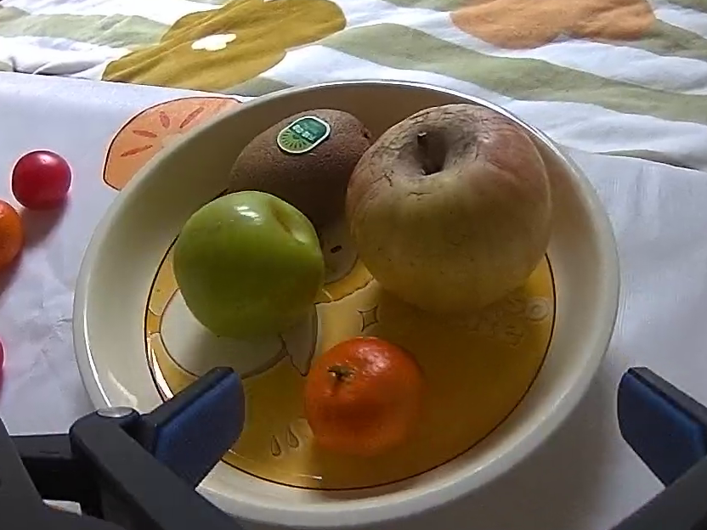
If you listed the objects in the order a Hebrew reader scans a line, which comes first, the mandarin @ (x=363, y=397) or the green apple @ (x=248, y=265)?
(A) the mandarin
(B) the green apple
A
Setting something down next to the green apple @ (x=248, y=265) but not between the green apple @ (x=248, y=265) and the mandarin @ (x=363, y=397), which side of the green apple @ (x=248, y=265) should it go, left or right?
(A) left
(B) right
A
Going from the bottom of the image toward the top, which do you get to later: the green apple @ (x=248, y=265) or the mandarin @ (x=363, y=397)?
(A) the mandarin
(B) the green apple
B
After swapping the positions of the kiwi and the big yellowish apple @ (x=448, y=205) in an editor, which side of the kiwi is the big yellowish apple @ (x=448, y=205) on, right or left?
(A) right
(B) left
B
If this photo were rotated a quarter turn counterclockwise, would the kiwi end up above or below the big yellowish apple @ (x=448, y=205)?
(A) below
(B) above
A
